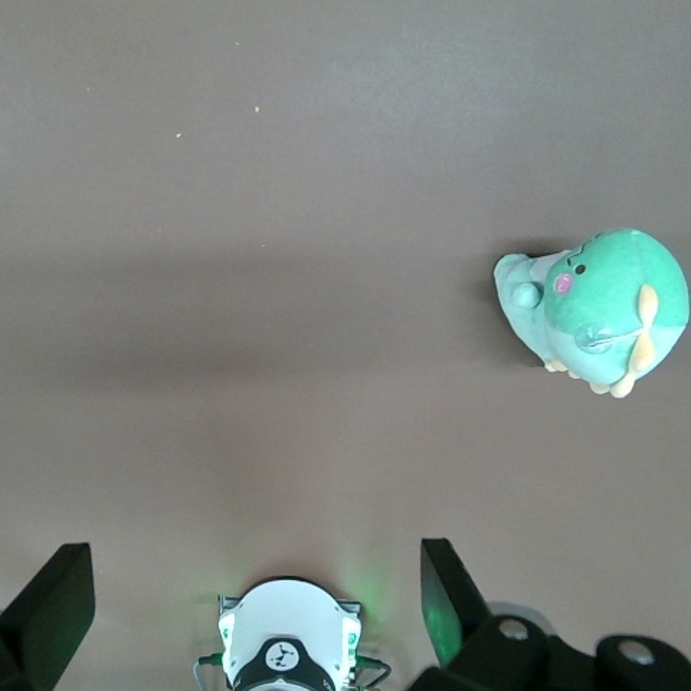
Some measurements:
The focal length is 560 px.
Query: Tell me whether the jaws would still fall short of the toy at pixel 599,308 once pushed 20 cm along their axis.
Result: yes
Query: Tell me whether the toy at pixel 599,308 is left or right of the end effector. Reply in plain English.
Result: From the hand's current position, the toy at pixel 599,308 is to the right.
Query: From the hand camera, give the toy at pixel 599,308's vertical offset from the gripper centerline. Reply in plain English.
Result: In the gripper's own frame, the toy at pixel 599,308's up/down displacement from the approach line is 5.9 cm up.
